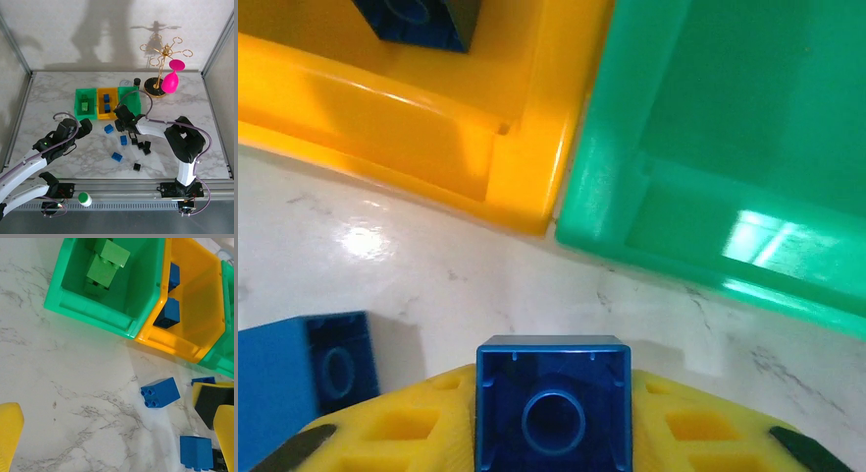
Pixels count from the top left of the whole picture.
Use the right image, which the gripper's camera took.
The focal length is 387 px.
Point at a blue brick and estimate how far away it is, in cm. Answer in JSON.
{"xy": [552, 388], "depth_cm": 7.9}
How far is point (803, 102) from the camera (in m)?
0.124
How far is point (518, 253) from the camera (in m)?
0.123
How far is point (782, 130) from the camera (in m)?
0.123
